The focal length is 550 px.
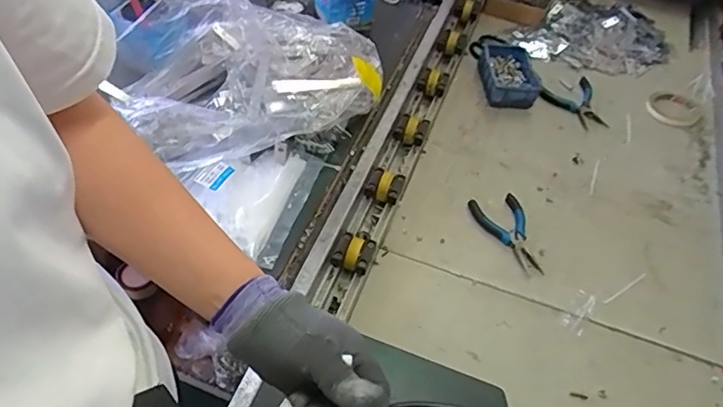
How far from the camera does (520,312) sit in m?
0.801

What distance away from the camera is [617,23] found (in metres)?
1.267

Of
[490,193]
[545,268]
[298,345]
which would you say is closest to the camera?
[298,345]

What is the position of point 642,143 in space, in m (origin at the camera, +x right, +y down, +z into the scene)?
(0.520, -0.108, 1.078)

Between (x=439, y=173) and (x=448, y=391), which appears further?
(x=439, y=173)

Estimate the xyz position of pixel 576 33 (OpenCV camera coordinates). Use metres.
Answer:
(0.469, -0.370, 1.278)

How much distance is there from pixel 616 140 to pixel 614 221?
21.0 cm

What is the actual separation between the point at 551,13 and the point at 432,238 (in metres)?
0.735

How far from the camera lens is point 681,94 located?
3.908ft

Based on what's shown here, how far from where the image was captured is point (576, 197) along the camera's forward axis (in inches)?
38.06

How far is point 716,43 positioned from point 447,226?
878 millimetres

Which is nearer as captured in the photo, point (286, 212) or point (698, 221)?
point (286, 212)

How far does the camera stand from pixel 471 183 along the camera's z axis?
3.166 feet

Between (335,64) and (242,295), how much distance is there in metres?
0.549

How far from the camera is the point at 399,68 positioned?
1034 millimetres

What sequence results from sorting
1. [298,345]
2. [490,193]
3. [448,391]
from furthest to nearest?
[490,193]
[448,391]
[298,345]

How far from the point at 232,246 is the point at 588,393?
21.51 inches

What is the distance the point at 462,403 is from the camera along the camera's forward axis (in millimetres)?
605

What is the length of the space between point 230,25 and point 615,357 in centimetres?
73.5

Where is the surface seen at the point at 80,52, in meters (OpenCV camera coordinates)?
(-0.174, -0.093, 0.332)

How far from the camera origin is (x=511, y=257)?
2.823 ft

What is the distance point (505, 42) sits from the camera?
1.203 meters
